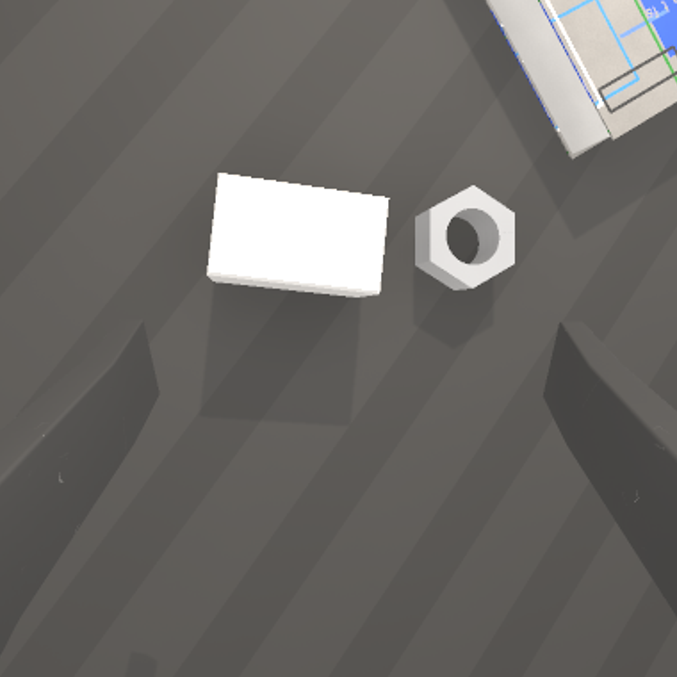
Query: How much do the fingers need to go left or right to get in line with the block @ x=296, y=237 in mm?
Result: left by 20
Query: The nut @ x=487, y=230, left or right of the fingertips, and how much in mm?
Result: right by 61
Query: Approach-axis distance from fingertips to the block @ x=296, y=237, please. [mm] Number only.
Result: 66
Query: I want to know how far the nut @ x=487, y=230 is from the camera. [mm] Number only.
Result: 237
